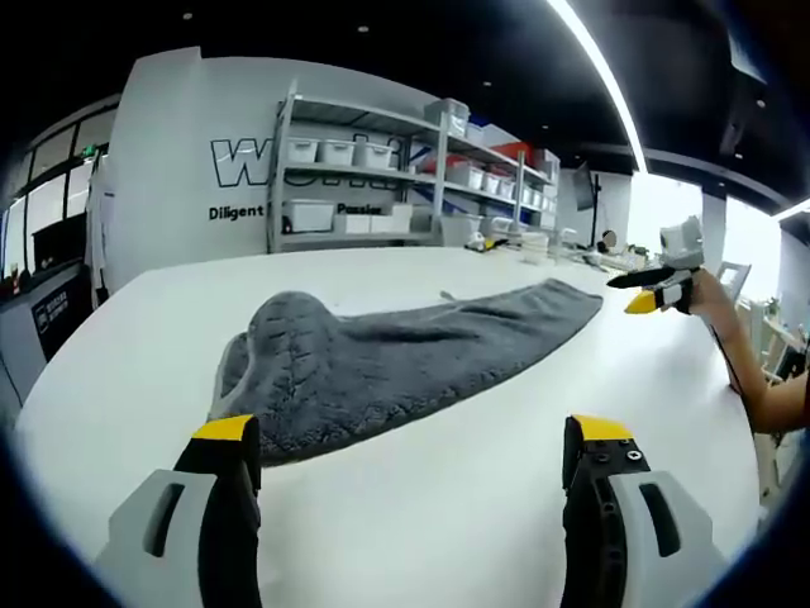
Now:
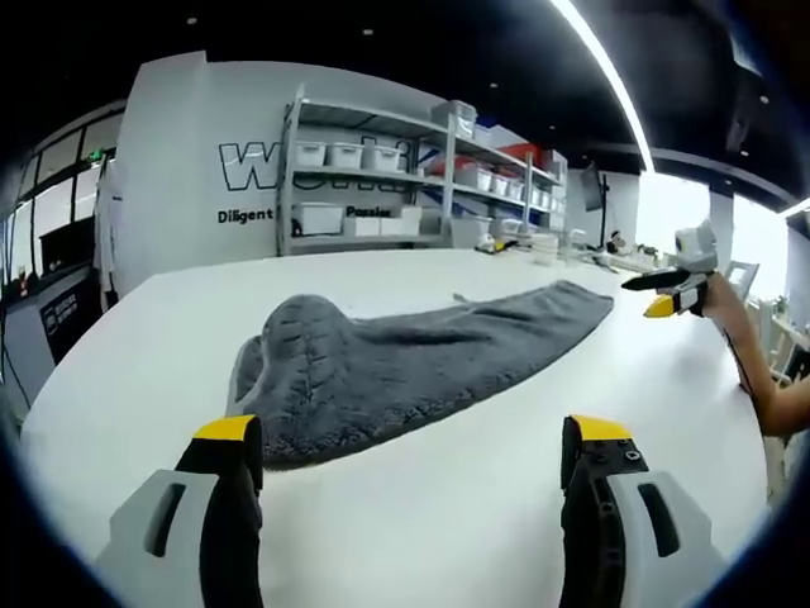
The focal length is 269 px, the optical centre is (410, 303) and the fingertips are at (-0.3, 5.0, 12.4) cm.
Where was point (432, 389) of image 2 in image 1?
[415, 387]
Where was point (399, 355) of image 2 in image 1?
[382, 352]
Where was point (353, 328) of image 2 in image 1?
[339, 325]
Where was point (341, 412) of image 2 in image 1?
[322, 409]
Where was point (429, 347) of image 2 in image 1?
[414, 345]
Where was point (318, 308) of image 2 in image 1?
[303, 304]
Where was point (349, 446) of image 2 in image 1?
[332, 443]
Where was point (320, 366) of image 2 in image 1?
[304, 363]
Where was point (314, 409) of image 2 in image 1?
[296, 406]
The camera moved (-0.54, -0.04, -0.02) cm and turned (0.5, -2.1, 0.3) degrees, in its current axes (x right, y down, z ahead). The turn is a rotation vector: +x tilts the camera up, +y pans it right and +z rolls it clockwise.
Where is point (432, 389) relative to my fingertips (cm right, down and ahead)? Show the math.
Match in image 1: (415, 387)
Lens distortion: small
Without the rotation = (415, 387) rotated by (-0.5, 2.1, -0.3) degrees = (425, 390)
Disparity in x = 425 - 432 = -7 px, too small to triangulate
Depth ≈ 20.6 cm
Right of the camera ≈ 1.7 cm
Down from the camera ≈ 6.8 cm
Offset = (right, down, depth) - fingertips = (1.7, 6.8, 20.6) - (-0.3, 5.0, 12.4) = (2.0, 1.8, 8.2) cm
Between the fingers? no
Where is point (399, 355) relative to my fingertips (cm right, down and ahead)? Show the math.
Match in image 1: (382, 352)
Lens distortion: small
Without the rotation = (382, 352) rotated by (-0.5, 2.1, -0.3) degrees = (392, 354)
Disparity in x = 392 - 399 = -7 px, too small to triangulate
Depth ≈ 25.5 cm
Right of the camera = (x - centre x) * depth / focal length = (399 - 410) * 25.5 / 269 = -1.0 cm
Down from the camera = (y - centre y) * depth / focal length = (355 - 303) * 25.5 / 269 = 4.9 cm
Offset = (right, down, depth) - fingertips = (-1.0, 4.9, 25.5) - (-0.3, 5.0, 12.4) = (-0.7, -0.1, 13.1) cm
Between the fingers? no
